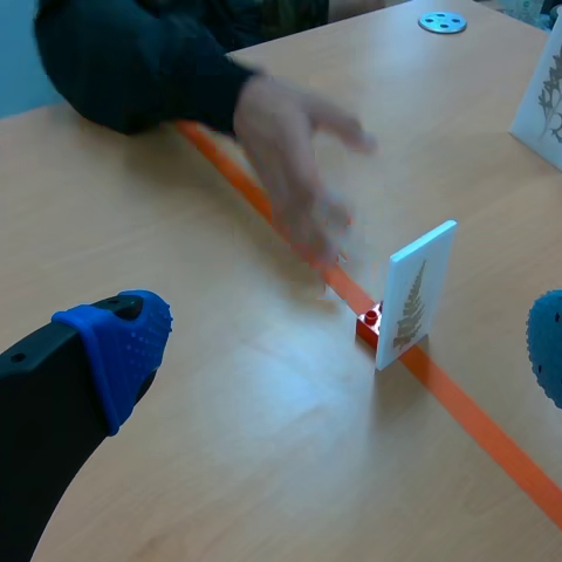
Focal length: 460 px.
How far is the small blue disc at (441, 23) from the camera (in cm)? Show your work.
Physical size ≈ 7.8 cm
Opposite edges: (418, 23), (466, 23)
Size in pixels = 466 − 418 = 48 px
Depth = focal length × physical size ÷ size in pixels = 460 × 7.8 ÷ 48 = 74.8 cm
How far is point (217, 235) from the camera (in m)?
0.42
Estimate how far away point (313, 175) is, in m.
0.35
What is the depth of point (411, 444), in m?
0.30
